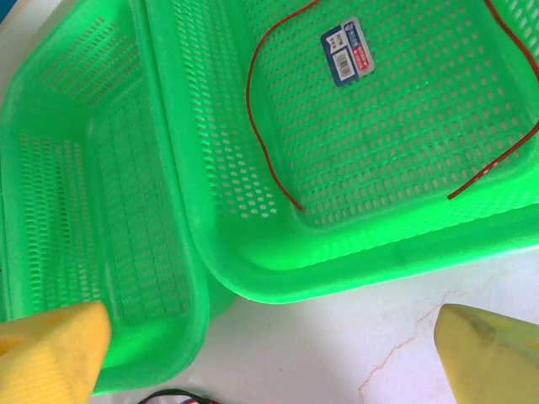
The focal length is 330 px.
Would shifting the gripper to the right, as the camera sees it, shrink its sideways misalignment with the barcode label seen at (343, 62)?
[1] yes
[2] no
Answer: [1]
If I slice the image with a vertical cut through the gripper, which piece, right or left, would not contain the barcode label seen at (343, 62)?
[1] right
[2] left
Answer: [2]
